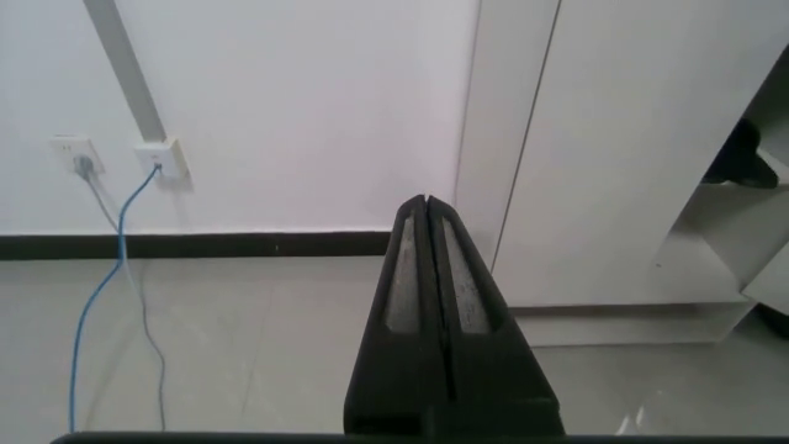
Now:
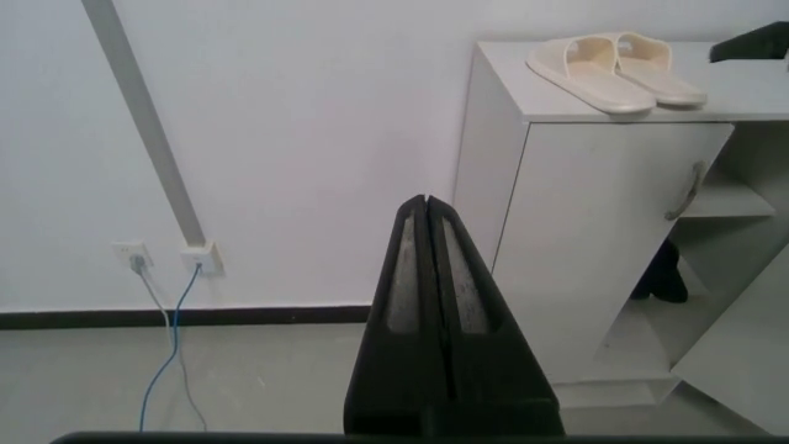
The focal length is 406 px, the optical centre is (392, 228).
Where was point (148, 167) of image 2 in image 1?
[85, 17]
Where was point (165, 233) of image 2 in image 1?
[115, 122]
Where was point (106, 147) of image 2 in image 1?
out of view
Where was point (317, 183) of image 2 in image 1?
[300, 47]
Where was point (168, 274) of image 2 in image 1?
[122, 184]
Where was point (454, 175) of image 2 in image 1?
[471, 38]
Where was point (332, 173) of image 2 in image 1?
[318, 32]
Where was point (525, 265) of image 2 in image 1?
[580, 84]
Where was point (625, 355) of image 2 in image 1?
[683, 277]
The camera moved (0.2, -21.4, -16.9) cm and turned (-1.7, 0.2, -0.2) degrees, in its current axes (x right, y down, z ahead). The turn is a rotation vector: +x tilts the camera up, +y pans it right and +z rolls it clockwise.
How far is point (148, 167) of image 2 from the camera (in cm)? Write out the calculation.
In image 1: (85, 17)
Lens distortion: small
Corrected for the turn = (85, 17) rotated by (1.7, -0.2, 0.2) degrees = (79, 0)
Shift in y = 0 - 167 = -167 px
Pixels from centre = 0 - 228 = -228 px
Depth = (focal length * move down - pixels from centre * move ahead) / shift = (406 * (-21.4) - (-228) * (-16.9)) / (-167) = (-8688.4 - 3853.2) / (-167) = -12541.6 / (-167) = 75.1 cm
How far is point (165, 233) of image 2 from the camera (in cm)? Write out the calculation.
In image 1: (115, 122)
Lens distortion: small
Corrected for the turn = (115, 122) rotated by (1.7, -0.2, 0.2) degrees = (111, 108)
Shift in y = 108 - 233 = -125 px
Pixels from centre = 108 - 228 = -120 px
Depth = (focal length * move down - pixels from centre * move ahead) / shift = (406 * (-21.4) - (-120) * (-16.9)) / (-125) = (-8688.4 - 2028) / (-125) = -10716.4 / (-125) = 85.7 cm
